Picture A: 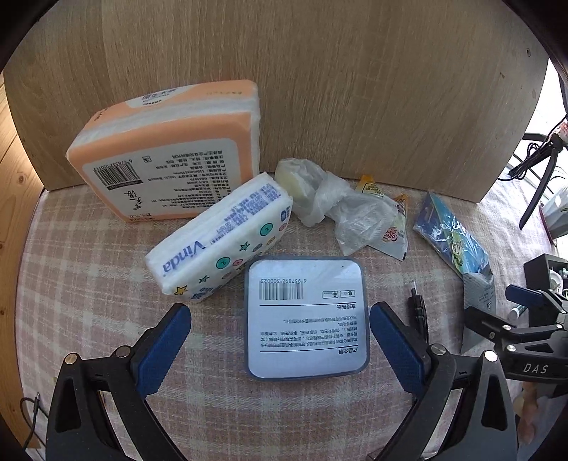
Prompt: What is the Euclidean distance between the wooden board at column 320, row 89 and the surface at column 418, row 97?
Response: about 0.073 meters

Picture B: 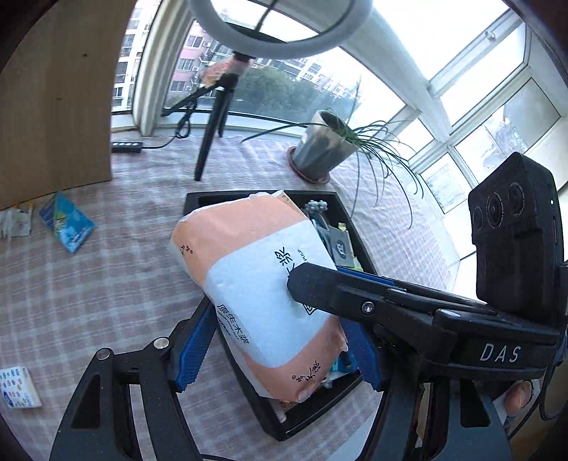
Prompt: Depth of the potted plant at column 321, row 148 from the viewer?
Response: about 0.441 meters

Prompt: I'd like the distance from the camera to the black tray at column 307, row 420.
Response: about 0.206 meters

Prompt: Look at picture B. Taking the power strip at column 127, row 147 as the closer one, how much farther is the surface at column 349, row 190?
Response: about 0.326 meters

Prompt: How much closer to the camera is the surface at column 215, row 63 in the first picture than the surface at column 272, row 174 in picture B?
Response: 0.371 meters

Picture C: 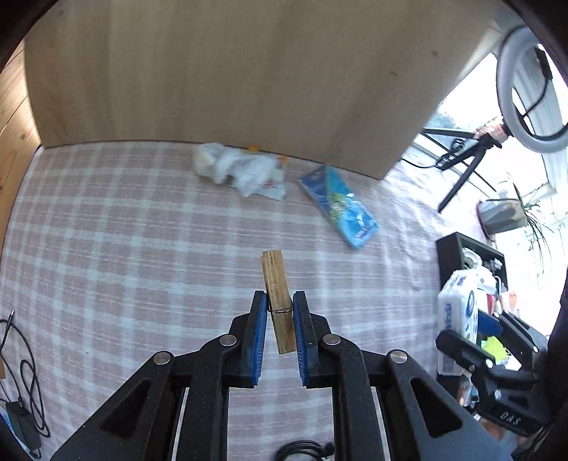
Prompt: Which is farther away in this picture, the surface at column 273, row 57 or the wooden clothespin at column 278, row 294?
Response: the surface at column 273, row 57

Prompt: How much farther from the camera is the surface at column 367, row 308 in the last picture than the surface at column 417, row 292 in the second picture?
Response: 0.086 meters

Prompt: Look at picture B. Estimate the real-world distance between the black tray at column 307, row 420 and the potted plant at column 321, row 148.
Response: about 0.491 meters

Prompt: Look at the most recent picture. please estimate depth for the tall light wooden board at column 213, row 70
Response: about 0.145 meters

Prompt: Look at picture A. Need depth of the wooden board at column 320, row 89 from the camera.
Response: about 0.112 meters

